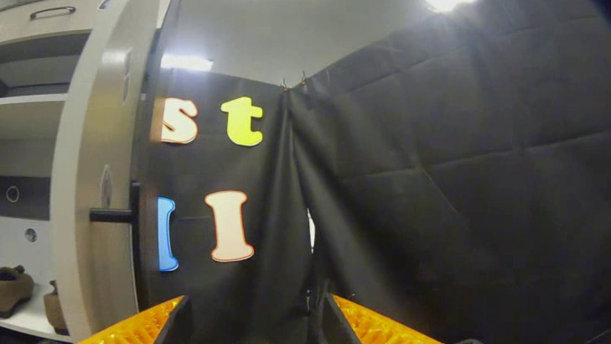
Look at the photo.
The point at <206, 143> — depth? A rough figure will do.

42 inches

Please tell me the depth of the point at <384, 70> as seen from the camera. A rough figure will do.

35 inches

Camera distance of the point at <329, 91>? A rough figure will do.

44 inches

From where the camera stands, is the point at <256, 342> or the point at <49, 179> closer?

The point at <49, 179>

